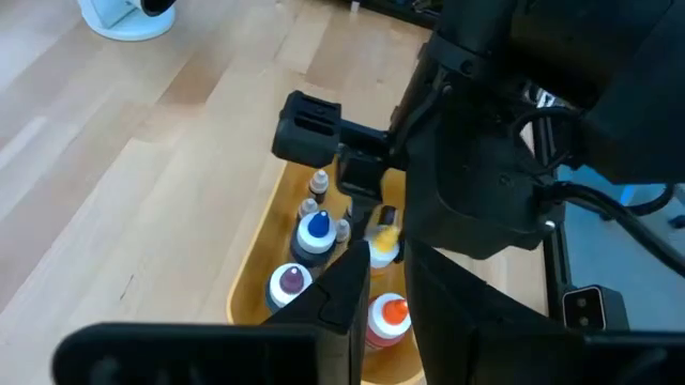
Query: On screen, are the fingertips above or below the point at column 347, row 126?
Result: Below.
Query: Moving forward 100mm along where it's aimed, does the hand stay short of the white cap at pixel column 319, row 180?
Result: Yes.
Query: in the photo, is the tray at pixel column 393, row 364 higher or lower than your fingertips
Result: Lower.
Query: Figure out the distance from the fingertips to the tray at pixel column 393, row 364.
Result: 176mm.
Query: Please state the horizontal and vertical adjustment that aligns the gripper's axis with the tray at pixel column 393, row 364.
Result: 24mm right and 145mm down.
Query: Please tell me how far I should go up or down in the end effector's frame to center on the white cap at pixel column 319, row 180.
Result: 44mm down.
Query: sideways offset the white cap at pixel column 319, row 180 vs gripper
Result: 36mm left.
